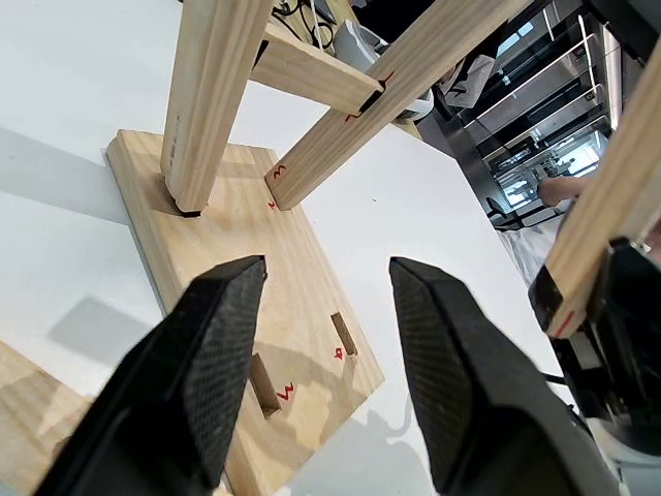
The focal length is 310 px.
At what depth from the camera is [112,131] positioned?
0.241 m

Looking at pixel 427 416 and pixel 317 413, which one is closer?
pixel 427 416

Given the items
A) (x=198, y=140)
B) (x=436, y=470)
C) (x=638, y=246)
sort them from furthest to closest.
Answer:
(x=198, y=140)
(x=638, y=246)
(x=436, y=470)

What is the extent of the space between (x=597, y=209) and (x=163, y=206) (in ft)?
0.749

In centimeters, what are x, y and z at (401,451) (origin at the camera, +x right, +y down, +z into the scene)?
(6.5, 17.3, 27.9)

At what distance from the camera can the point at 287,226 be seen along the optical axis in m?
0.279

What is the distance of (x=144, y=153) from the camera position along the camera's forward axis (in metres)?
0.214

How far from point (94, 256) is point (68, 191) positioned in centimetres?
4.8

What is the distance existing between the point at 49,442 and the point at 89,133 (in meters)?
0.202

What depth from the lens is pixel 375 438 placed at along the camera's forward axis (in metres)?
0.267

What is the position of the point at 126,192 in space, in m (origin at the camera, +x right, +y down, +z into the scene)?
(-0.136, -0.043, 0.213)

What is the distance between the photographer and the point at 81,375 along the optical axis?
16.1 centimetres

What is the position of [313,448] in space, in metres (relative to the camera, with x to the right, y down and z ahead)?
(-0.009, 0.120, 0.195)

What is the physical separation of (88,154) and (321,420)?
244 mm

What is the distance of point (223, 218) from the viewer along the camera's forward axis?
0.235 metres

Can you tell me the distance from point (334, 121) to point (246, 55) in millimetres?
115

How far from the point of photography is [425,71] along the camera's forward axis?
0.207m

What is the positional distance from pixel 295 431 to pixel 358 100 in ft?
0.718

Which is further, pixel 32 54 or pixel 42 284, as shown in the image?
pixel 32 54

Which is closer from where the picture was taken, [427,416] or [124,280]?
[427,416]

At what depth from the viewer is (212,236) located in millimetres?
220

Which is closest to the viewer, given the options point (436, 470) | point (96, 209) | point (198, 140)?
point (436, 470)

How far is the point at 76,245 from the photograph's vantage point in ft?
0.618
